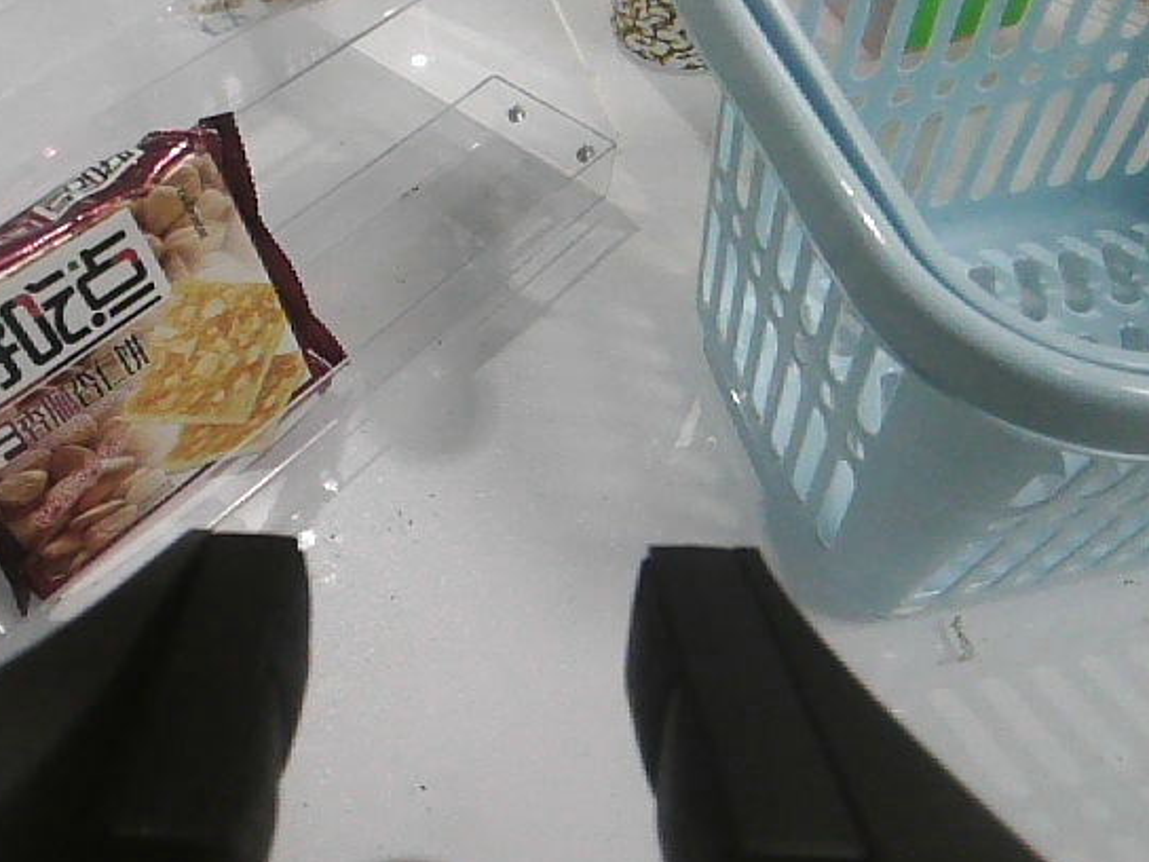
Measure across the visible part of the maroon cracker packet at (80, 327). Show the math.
Physical size: about 11.1 cm
Opposite edges: (12, 219), (181, 488)
Size in pixels = sqrt((181 - 12)^2 + (488 - 219)^2) = 318 px
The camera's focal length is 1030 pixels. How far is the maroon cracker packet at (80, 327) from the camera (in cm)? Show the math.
Depth = focal length * physical size / size in pixels = 1030 * 11.1 / 318 = 36.0 cm
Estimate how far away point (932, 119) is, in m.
0.426
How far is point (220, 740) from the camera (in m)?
0.081
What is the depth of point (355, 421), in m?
0.431
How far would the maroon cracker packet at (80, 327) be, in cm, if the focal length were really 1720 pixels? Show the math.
Depth = focal length * physical size / size in pixels = 1720 * 11.1 / 318 = 60.0 cm
